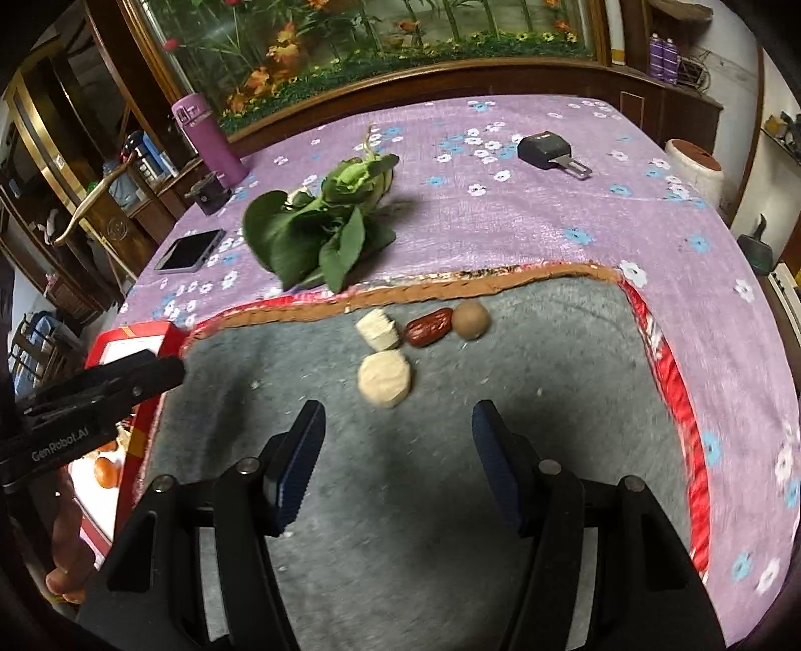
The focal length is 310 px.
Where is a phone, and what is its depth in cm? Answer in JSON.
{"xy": [190, 251], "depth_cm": 37.3}
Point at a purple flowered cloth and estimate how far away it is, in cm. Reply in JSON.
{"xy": [501, 226], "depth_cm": 23.3}
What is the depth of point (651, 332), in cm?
13.8
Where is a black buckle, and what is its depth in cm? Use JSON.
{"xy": [543, 150], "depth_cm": 24.9}
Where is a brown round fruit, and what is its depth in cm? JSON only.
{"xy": [469, 321], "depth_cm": 16.6}
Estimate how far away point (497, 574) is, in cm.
10.7
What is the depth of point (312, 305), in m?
0.225
